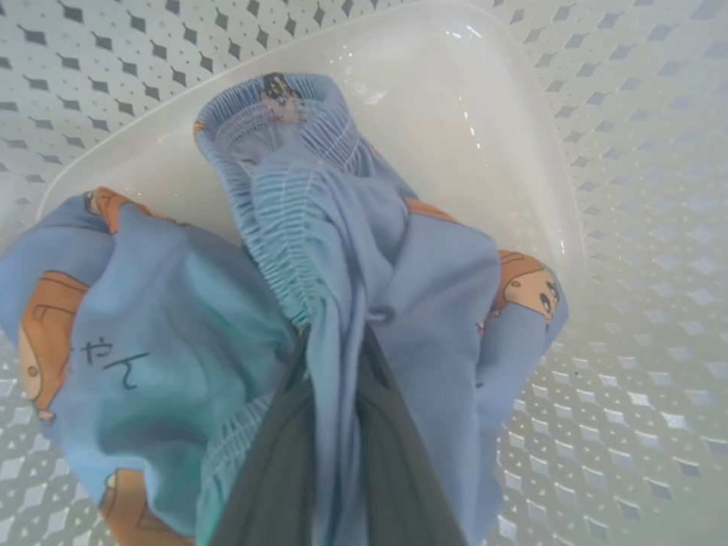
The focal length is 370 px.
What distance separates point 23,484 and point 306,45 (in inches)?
9.50

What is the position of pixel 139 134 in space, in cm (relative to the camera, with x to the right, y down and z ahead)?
(-12.9, -8.0, 20.9)

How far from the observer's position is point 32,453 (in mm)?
135

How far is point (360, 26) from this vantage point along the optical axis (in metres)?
0.207

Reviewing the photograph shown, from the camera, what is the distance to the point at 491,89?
0.651 feet

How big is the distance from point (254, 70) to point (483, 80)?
12.3 centimetres

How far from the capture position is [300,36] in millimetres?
204

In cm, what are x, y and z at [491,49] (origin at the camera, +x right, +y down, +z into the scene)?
(6.3, -11.1, 18.9)

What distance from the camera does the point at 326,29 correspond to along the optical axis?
0.676ft

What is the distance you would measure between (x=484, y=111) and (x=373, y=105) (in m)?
0.062

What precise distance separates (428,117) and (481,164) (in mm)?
41

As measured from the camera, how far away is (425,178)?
0.228m

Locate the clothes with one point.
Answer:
(167, 303)

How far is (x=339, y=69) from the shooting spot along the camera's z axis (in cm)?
21.2

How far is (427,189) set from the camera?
229 millimetres

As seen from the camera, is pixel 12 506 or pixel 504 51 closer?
pixel 12 506
